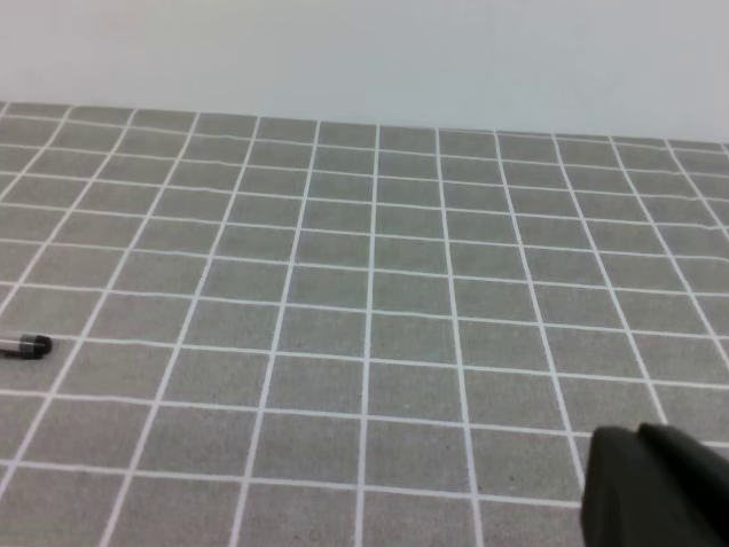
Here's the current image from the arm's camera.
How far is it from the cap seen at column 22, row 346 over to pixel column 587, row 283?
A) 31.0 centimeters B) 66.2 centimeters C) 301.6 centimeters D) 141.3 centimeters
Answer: A
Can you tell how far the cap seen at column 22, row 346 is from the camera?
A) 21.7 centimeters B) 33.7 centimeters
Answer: B
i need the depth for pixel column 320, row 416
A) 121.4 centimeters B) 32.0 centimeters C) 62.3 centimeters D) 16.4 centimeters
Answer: B
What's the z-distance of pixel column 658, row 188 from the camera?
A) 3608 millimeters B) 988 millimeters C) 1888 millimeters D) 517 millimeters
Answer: D
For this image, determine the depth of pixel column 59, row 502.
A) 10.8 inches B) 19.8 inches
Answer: A
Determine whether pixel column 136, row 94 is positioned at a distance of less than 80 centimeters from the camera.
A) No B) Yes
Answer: B
